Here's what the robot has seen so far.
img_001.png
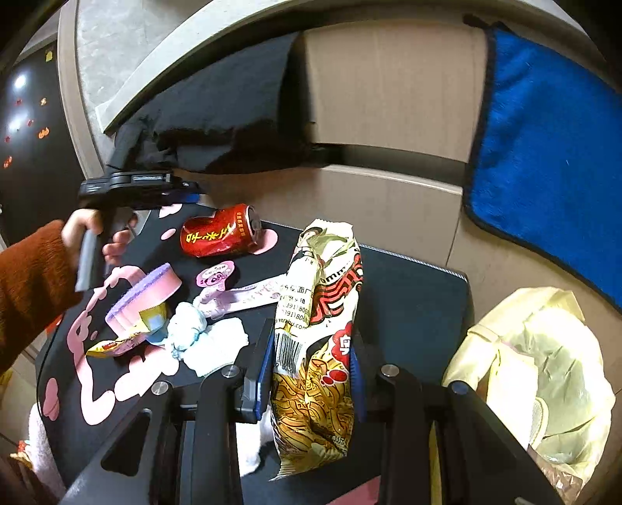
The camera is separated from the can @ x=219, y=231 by 11 inches.
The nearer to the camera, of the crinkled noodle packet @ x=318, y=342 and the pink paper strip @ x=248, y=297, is the crinkled noodle packet.
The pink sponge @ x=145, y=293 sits 8 inches from the camera.
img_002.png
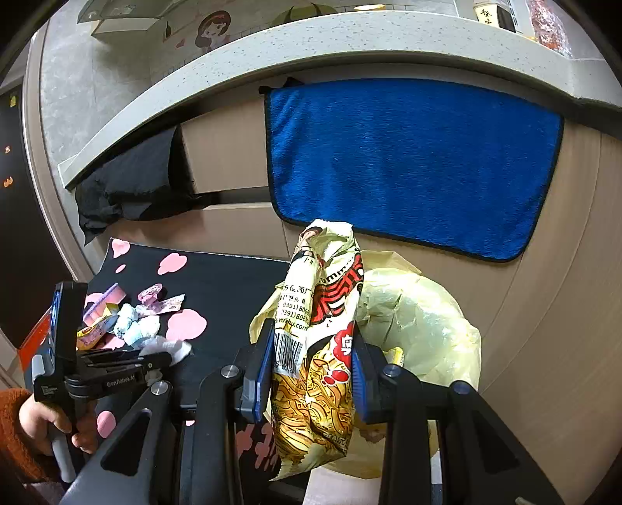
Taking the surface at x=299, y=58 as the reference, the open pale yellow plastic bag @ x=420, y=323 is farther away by 3 inches.
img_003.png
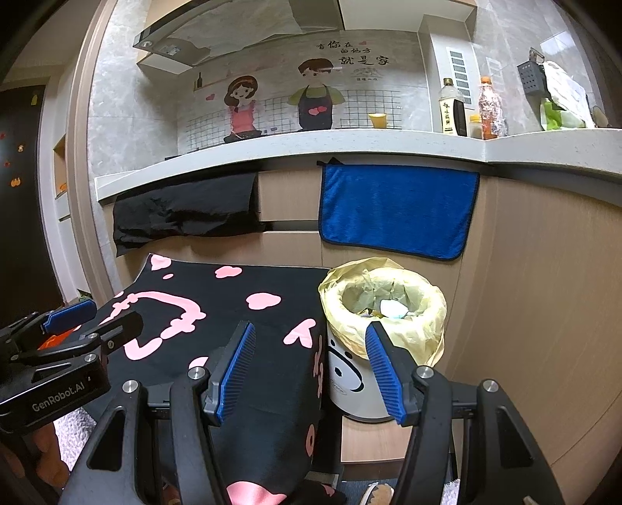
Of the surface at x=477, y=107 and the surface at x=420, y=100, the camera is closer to the surface at x=477, y=107.
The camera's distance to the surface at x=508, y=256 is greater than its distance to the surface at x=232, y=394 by 11 inches.
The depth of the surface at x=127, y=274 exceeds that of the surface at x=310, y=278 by 11 inches.
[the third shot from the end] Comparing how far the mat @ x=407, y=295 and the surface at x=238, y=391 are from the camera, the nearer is the surface at x=238, y=391.
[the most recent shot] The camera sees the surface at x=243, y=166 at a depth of 22 inches.
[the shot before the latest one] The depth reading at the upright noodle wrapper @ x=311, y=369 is 4 inches.
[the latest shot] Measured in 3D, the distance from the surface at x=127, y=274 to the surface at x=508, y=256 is 50 inches.
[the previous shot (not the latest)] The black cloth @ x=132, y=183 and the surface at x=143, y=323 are 10 inches apart.
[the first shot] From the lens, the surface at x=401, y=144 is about 7 inches away.
